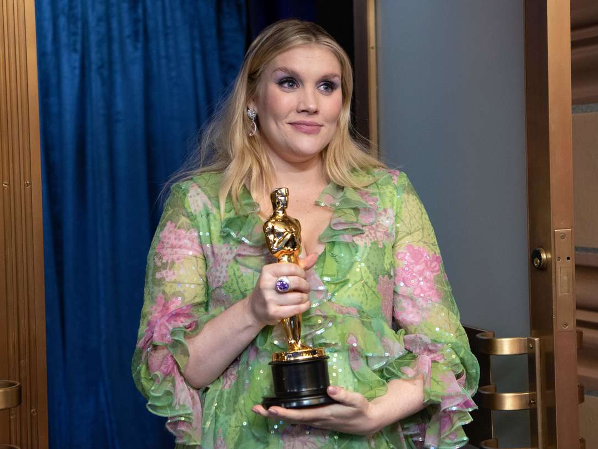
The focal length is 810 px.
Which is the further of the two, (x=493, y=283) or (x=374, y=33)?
(x=374, y=33)

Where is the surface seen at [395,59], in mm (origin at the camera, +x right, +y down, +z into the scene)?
(284, -483, 2360)

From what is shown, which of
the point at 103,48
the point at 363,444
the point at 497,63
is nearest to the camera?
the point at 363,444

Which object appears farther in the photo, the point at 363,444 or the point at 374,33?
the point at 374,33

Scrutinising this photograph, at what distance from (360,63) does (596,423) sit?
1213 mm

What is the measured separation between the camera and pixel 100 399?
2.28 metres

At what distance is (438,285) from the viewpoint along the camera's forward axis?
169 cm

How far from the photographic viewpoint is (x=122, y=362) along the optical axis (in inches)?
90.9

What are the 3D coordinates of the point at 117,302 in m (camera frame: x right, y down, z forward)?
(-0.51, 0.22, 2.32)

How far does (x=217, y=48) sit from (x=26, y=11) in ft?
2.63

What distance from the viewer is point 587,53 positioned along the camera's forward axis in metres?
1.95

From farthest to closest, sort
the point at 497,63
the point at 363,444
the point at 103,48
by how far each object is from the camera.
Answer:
the point at 103,48, the point at 497,63, the point at 363,444

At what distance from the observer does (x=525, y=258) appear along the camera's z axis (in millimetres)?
1885

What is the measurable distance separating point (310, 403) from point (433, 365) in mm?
328

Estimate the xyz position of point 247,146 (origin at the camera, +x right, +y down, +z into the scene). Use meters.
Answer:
(-0.11, -0.17, 1.78)

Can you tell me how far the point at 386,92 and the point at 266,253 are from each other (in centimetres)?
94

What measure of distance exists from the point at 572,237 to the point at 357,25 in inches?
41.7

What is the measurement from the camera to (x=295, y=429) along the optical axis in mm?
1573

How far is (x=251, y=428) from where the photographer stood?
1579 mm

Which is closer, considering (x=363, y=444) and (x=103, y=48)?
(x=363, y=444)

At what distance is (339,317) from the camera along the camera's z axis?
1.60m

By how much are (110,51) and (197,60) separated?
0.84ft

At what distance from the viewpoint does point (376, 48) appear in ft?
7.98
